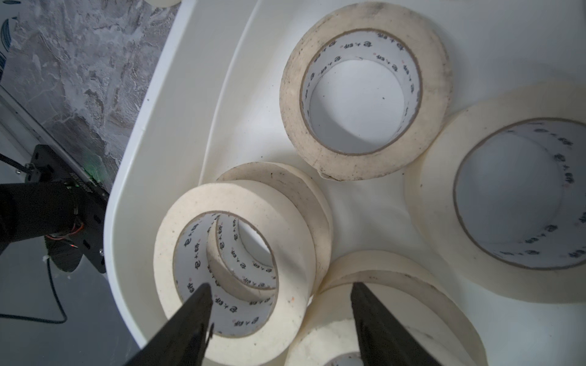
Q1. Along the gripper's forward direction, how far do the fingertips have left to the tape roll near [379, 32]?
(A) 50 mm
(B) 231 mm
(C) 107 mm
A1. (C) 107 mm

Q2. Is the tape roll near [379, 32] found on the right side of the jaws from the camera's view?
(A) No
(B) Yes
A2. (B) Yes

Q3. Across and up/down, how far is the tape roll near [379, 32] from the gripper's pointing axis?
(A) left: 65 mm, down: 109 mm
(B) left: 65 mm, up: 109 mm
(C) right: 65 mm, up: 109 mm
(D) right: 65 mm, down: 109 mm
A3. (C) right: 65 mm, up: 109 mm

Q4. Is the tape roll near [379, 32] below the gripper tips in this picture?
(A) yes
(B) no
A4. (B) no

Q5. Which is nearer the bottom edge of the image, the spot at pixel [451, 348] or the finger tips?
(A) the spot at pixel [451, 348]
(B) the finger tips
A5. (A) the spot at pixel [451, 348]

